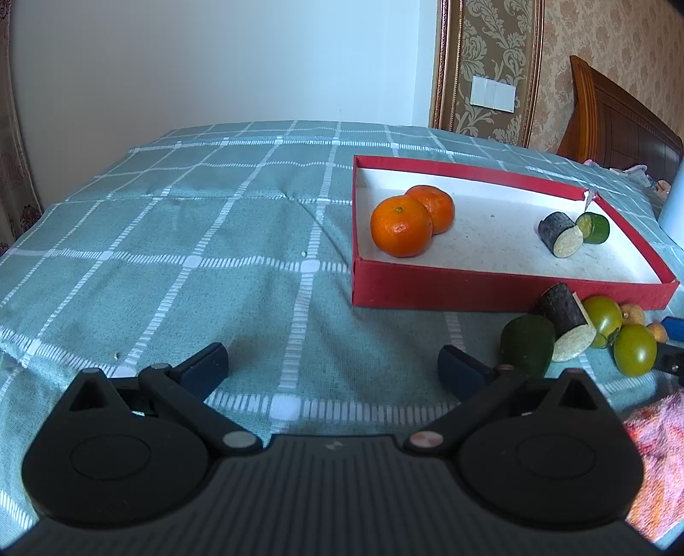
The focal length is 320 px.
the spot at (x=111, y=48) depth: 52.4 cm.
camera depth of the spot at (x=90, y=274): 20.0 cm.
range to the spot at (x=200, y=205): 28.8 cm.
